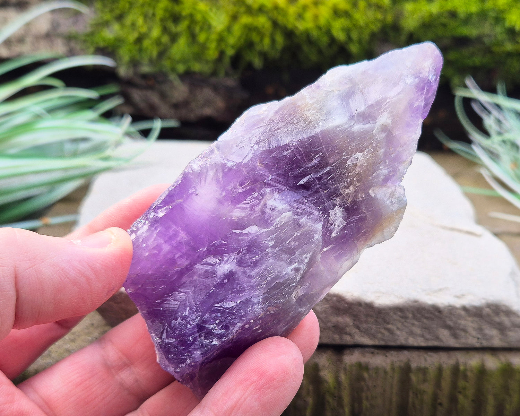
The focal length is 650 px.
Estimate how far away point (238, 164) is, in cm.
15.4
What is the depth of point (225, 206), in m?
0.154
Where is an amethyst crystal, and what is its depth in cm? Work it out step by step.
Pixel: (278, 211)
Endpoints: (156, 347), (434, 45)
Apparent size = √((434 - 156)² + (347 - 45)²) = 410 px
Real size ≈ 9.8 cm
Distance from the camera = focal length × real size / apparent size = 650 × 9.8 / 410 = 15.5 cm
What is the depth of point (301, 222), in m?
0.155
